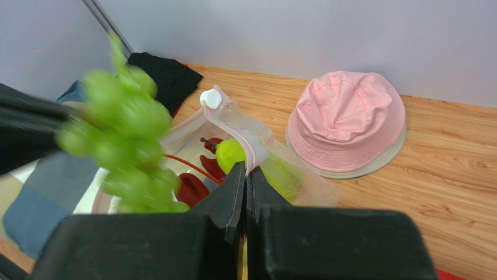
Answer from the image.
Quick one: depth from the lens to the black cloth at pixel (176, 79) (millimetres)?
759 millimetres
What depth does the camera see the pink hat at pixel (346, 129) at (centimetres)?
48.4 centimetres
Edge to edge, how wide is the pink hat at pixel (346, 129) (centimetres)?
24.0 centimetres
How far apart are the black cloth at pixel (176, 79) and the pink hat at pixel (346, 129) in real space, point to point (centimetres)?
51.5 centimetres
